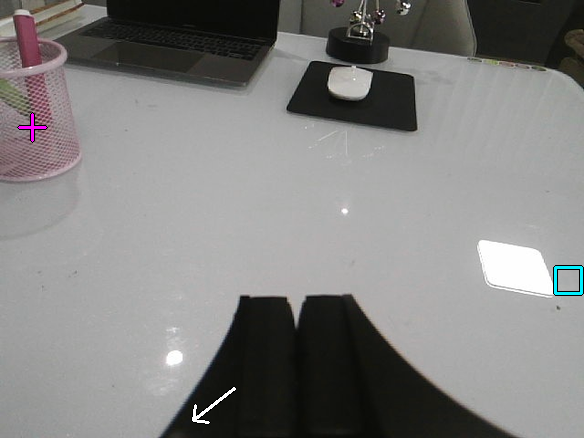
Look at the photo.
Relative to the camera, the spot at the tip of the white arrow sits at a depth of 7.0cm.
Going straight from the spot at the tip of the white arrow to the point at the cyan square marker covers 37.1cm.
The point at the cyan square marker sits 35.7cm from the camera.
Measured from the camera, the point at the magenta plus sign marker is 37.7cm away.
